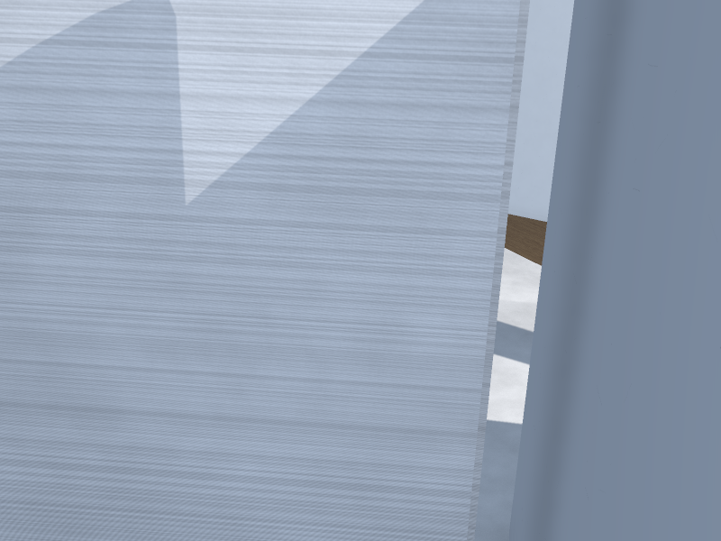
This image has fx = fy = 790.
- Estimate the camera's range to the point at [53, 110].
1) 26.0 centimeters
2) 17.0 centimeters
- 1
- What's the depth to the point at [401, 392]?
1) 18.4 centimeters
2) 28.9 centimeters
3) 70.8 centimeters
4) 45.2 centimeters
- 2
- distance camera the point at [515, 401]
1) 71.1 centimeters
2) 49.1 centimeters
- 1
